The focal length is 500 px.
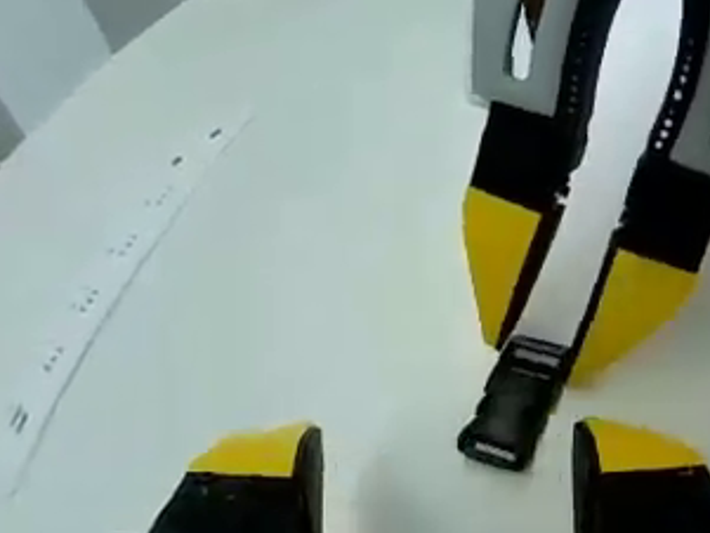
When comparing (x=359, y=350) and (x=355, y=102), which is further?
(x=355, y=102)

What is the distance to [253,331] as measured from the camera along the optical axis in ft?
0.679

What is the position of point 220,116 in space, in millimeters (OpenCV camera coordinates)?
(-110, -115, 375)

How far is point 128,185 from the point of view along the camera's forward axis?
364 mm

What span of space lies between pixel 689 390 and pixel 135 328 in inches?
9.52

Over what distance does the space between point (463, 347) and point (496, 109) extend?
0.081m

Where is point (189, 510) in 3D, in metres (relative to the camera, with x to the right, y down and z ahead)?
(-0.031, 0.044, 0.079)

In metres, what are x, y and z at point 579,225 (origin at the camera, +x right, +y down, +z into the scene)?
(0.083, -0.014, 0.173)

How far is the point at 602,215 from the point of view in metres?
0.171

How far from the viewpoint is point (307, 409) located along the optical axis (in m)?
0.172

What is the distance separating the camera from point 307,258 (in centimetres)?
22.3

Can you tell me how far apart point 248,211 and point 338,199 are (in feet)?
0.183

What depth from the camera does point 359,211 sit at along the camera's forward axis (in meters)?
0.231

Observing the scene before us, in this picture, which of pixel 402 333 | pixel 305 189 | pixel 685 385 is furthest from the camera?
pixel 305 189

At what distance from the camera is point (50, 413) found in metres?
0.226

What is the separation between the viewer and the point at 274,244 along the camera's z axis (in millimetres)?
239

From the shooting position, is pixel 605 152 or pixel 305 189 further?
pixel 305 189

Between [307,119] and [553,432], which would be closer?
[553,432]

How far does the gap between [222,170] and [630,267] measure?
0.260 metres

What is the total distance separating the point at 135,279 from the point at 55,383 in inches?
3.11

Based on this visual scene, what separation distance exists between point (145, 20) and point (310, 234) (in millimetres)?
2999

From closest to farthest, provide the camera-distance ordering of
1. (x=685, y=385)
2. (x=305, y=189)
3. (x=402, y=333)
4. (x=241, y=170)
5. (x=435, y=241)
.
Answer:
(x=685, y=385)
(x=402, y=333)
(x=435, y=241)
(x=305, y=189)
(x=241, y=170)

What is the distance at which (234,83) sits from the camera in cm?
41.7
